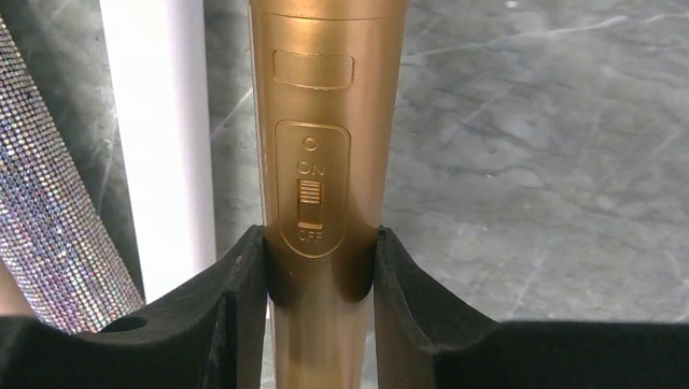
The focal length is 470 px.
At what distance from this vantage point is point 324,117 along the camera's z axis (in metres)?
0.10

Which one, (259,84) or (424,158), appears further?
(424,158)

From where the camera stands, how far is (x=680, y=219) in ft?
0.72

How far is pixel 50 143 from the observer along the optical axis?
0.606 feet

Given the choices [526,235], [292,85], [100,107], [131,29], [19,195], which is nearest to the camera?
[292,85]

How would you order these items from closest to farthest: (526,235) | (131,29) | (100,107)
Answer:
(131,29) < (100,107) < (526,235)

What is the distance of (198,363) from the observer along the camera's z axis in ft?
0.23

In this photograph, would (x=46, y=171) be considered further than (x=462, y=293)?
No

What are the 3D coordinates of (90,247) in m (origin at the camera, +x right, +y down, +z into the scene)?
(-0.108, 0.023, 0.198)

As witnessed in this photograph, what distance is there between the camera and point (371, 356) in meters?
0.25

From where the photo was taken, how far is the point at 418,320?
0.07 metres

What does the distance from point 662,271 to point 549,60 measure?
0.401 feet

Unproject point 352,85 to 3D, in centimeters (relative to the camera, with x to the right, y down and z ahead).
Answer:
(0.2, -2.4, 10.0)

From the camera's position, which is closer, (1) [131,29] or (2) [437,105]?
(1) [131,29]

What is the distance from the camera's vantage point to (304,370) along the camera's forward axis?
0.15 m

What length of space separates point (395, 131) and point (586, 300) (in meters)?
0.13

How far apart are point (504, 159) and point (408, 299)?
0.460ft

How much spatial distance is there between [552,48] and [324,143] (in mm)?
133

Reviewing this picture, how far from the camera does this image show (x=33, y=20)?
0.19m

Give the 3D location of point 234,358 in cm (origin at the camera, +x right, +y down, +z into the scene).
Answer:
(-2.1, 3.2, 9.2)

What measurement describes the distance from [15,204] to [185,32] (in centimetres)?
9.5

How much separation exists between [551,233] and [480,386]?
7.79 inches

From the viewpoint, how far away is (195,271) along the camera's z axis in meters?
0.20
